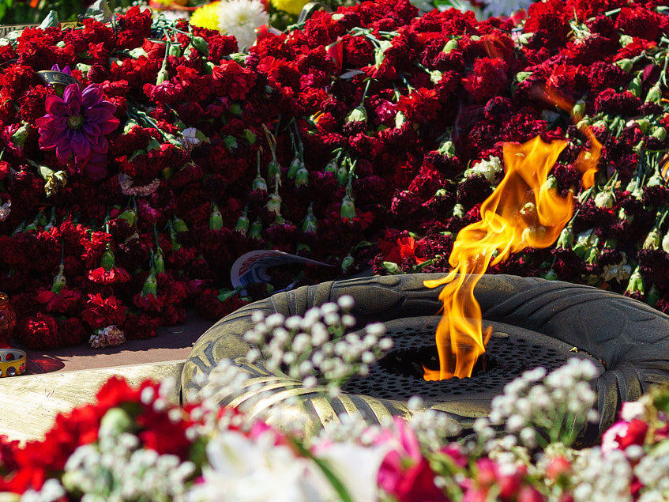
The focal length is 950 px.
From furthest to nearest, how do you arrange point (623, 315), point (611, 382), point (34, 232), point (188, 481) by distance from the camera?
point (34, 232) > point (623, 315) > point (611, 382) > point (188, 481)

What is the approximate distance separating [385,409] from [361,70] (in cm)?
180

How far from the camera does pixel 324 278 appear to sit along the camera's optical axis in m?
3.29

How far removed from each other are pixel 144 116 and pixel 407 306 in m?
1.12

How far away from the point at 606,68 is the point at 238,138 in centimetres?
122

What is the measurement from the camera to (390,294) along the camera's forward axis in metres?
2.51

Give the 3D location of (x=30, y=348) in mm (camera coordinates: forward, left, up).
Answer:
(2893, 941, -301)

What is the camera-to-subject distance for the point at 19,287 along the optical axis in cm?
296

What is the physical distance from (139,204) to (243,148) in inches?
16.2

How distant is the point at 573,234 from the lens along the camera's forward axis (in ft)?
10.3

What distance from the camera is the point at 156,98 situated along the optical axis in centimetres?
306

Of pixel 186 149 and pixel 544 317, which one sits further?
pixel 186 149

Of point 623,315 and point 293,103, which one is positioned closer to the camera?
point 623,315

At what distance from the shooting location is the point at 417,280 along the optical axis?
2516 millimetres

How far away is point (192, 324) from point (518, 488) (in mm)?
2490

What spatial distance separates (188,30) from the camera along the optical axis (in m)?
3.31

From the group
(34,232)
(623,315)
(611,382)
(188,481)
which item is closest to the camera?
(188,481)

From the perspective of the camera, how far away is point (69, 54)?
10.1ft

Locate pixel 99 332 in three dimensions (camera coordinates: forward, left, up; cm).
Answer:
(293, 73, -25)

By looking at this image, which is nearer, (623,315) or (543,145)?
(623,315)

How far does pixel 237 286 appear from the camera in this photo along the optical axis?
317cm

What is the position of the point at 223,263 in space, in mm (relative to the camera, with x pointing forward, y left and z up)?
(3254, 384, -44)

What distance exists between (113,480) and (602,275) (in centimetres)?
255
